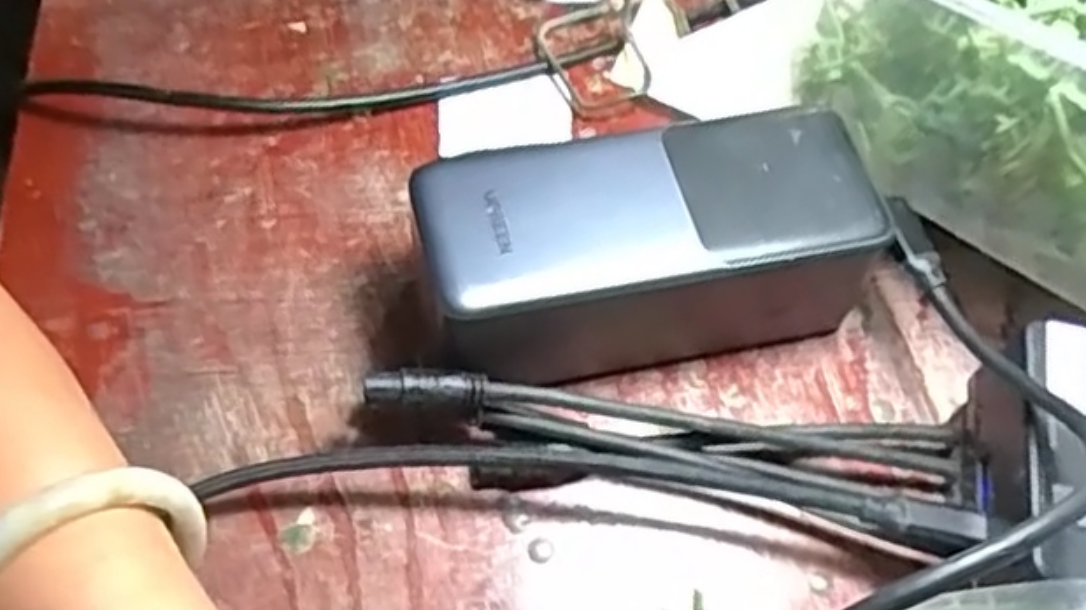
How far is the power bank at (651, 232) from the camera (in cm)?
31.2
